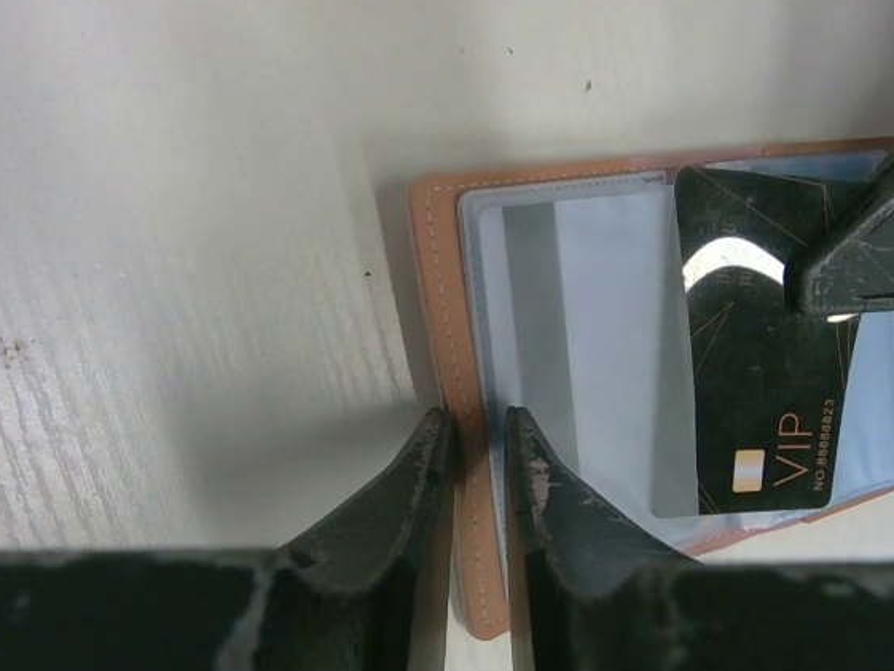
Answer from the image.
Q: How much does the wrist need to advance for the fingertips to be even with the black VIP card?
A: About 2.5 cm
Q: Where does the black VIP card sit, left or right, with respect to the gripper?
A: Right
